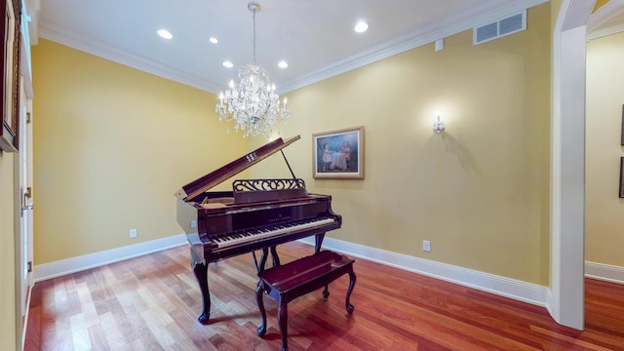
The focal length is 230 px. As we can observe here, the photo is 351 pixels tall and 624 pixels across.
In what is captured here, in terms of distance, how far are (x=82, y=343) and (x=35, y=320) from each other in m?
0.72

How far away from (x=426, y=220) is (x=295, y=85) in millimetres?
3287

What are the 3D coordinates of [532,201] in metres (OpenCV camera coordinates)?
(2.27, 0.27, 2.32)

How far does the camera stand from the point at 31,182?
104 inches

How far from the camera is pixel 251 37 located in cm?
303

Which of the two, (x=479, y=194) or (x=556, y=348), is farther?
(x=479, y=194)

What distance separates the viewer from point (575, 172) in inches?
75.0

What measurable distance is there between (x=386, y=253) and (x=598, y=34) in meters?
3.71

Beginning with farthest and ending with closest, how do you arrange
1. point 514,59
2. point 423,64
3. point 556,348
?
point 423,64 → point 514,59 → point 556,348

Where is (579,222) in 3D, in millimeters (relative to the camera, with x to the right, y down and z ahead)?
(2261, 400, 1904)

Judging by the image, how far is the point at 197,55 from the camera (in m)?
3.47

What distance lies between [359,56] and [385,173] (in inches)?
71.6

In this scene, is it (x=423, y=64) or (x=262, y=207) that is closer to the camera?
(x=262, y=207)

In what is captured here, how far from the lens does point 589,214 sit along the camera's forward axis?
2.76 m

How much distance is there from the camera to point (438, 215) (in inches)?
113

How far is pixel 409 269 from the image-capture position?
306 cm

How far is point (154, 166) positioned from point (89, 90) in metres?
1.32

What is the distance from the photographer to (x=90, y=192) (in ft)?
10.5

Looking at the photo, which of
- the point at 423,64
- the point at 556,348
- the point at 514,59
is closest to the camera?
the point at 556,348

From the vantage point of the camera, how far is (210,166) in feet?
15.1

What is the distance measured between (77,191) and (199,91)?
8.23 ft

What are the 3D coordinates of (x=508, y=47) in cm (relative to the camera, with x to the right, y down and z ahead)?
(211, -138, 242)

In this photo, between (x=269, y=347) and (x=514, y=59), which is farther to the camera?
(x=514, y=59)
